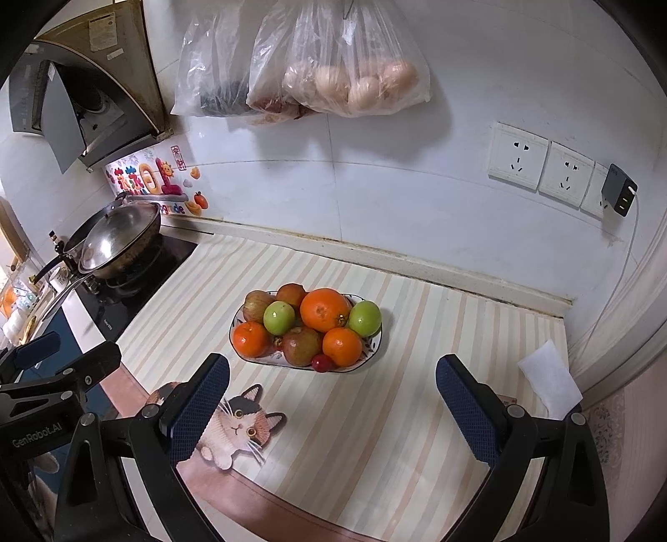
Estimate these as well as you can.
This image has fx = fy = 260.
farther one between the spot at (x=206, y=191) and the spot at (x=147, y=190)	The spot at (x=147, y=190)
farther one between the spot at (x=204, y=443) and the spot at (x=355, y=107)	The spot at (x=204, y=443)
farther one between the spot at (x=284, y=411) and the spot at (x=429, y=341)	The spot at (x=429, y=341)
